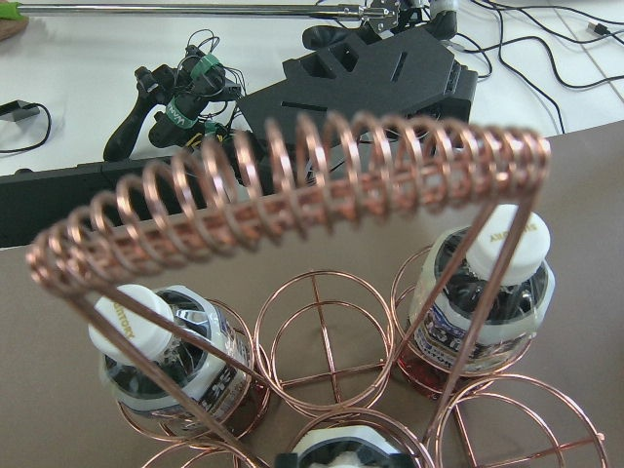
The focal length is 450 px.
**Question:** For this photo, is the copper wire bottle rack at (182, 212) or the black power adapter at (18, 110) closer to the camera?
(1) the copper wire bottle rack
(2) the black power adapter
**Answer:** (1)

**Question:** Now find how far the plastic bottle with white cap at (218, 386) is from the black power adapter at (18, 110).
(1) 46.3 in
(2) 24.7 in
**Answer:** (2)

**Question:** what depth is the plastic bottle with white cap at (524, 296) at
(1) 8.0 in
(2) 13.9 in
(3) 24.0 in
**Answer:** (1)

